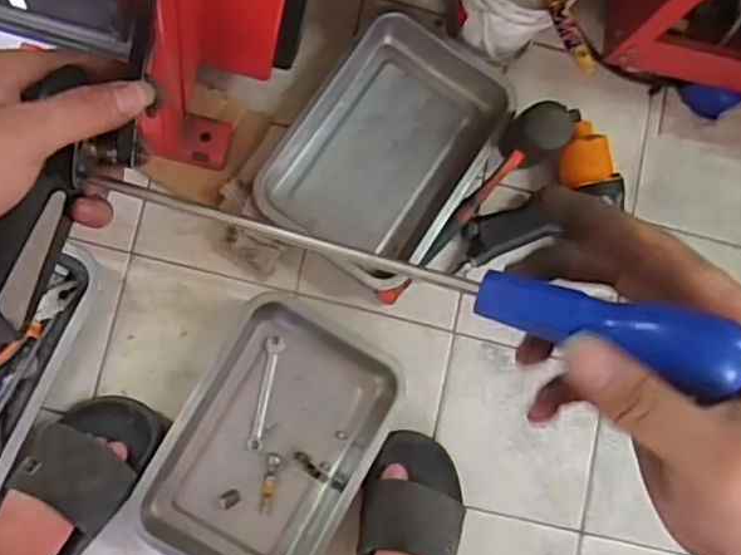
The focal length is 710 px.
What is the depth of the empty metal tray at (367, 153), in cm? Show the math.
Opposite edges: (458, 44), (324, 239)
Actual span ≈ 28.7 cm
Span in the image = √((458 − 324)² + (239 − 44)²) = 237 px
Depth = focal length × actual span / span in the image = 710 × 28.7 / 237 = 86.0 cm
